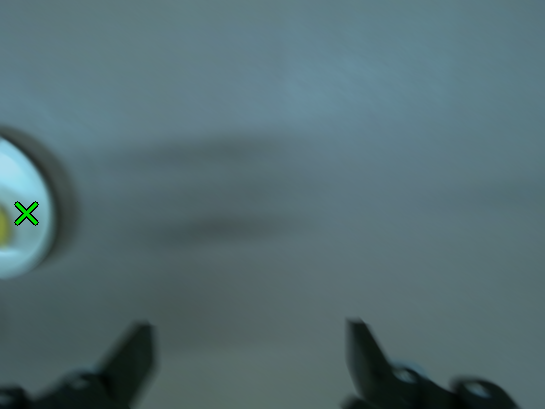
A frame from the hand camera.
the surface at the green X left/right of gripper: Left.
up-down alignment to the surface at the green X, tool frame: Up by 1.8 centimetres.
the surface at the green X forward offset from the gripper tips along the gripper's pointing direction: 27.5 centimetres.
